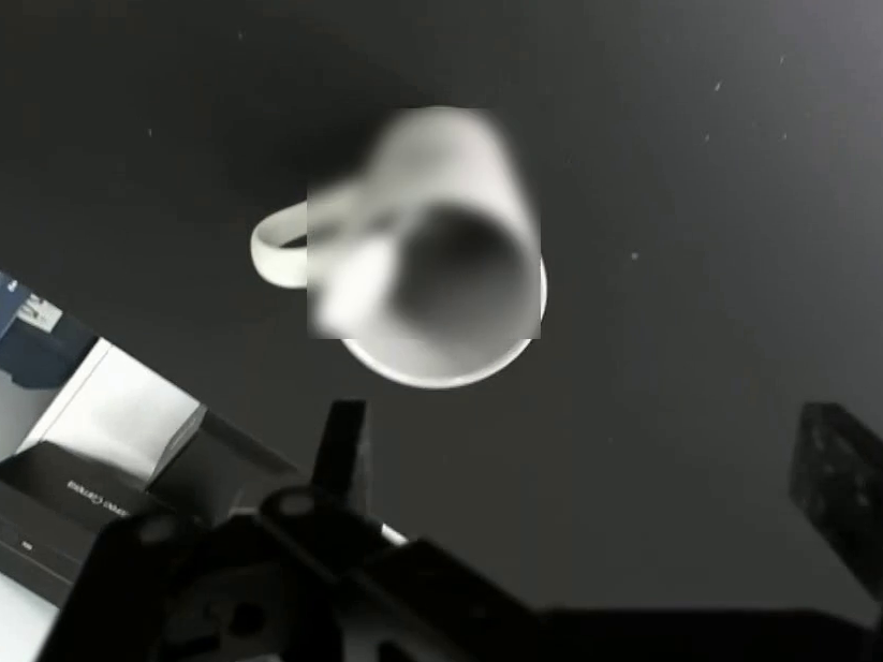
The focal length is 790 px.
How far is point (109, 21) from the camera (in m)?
0.37
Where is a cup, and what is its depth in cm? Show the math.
Pixel: (435, 373)
Opposite edges: (305, 262), (539, 237)
Apparent size = sqrt((539 - 305)^2 + (262 - 237)^2) = 235 px
Physical size: about 9.7 cm
Depth = focal length * physical size / apparent size = 790 * 9.7 / 235 = 32.6 cm
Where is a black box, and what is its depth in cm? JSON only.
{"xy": [60, 506], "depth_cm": 70.8}
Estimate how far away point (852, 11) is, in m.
0.36
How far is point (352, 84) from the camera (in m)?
0.38
